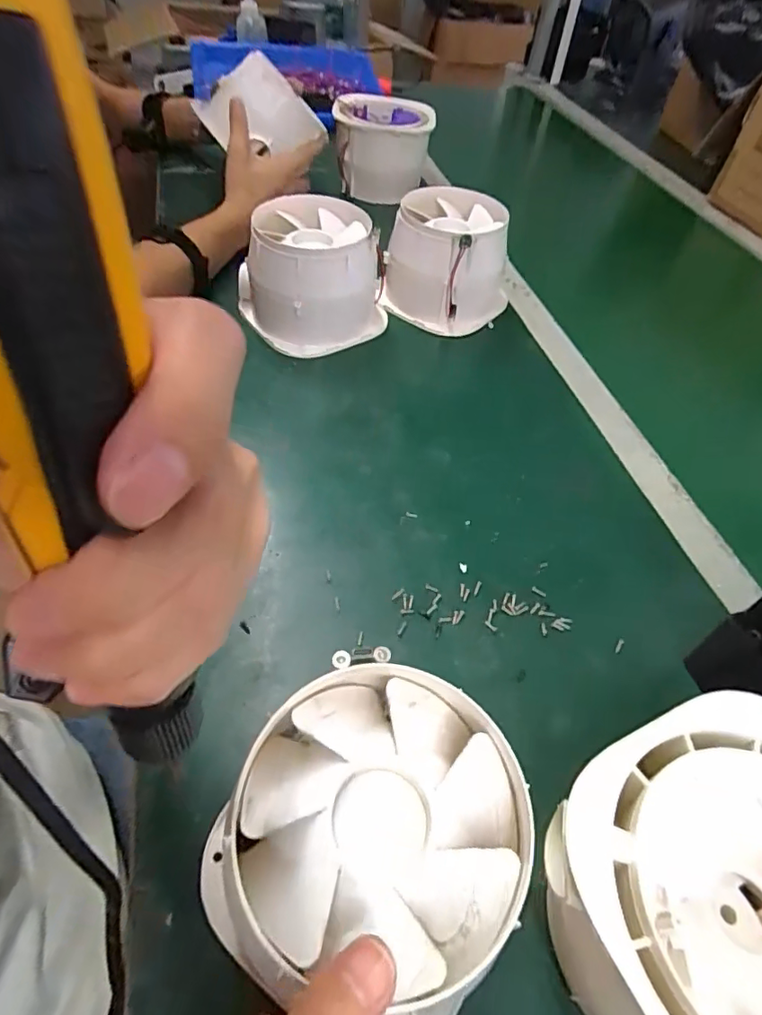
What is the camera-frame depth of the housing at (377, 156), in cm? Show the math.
Edge pixels: (383, 95), (383, 206)
Real size across the line of sight ≈ 16.8 cm
Apparent size = 206 − 95 = 111 px
Focal length ≈ 540 px
Depth = focal length × real size ÷ apparent size = 540 × 16.8 ÷ 111 = 81.7 cm
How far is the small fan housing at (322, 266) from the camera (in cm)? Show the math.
Edge pixels: (310, 193), (310, 359)
Real size across the line of sight ≈ 17.1 cm
Apparent size = 359 − 193 = 166 px
Depth = focal length × real size ÷ apparent size = 540 × 17.1 ÷ 166 = 55.6 cm
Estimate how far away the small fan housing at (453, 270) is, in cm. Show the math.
Edge pixels: (448, 185), (449, 337)
Real size across the line of sight ≈ 16.8 cm
Apparent size = √((449 − 448)² + (337 − 185)²) = 152 px
Depth = focal length × real size ÷ apparent size = 540 × 16.8 ÷ 152 = 59.7 cm
